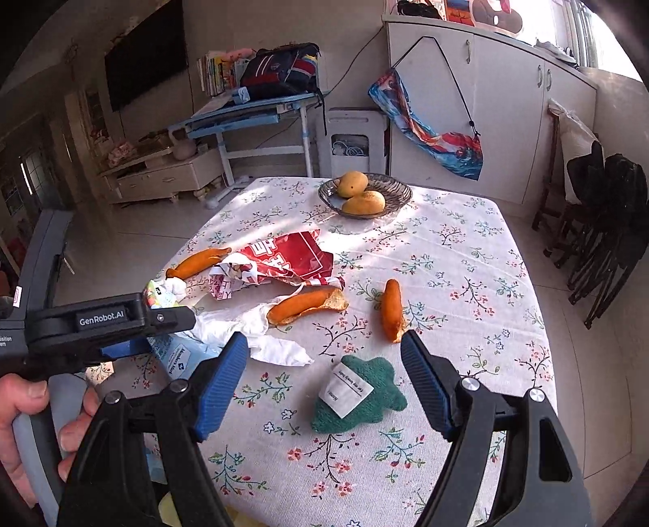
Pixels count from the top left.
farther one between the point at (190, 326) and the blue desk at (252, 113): the blue desk at (252, 113)
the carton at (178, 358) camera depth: 15.0 centimetres
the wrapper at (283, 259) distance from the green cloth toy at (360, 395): 16.7 centimetres
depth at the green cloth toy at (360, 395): 15.2 centimetres
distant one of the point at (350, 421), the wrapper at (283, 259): the wrapper at (283, 259)
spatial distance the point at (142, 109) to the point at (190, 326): 245.0 centimetres
